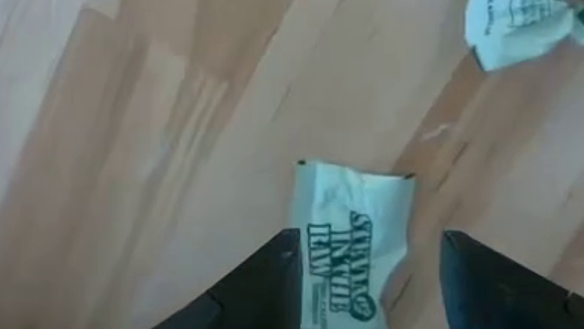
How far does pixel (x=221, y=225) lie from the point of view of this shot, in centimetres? ~13.7 centimetres
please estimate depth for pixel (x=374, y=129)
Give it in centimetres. ~12.6 centimetres
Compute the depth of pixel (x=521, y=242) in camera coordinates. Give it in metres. ~0.136 metres
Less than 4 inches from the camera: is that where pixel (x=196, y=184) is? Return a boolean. false
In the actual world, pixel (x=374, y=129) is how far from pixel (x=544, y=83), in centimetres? ~4.5 centimetres
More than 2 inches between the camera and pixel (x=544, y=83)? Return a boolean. true
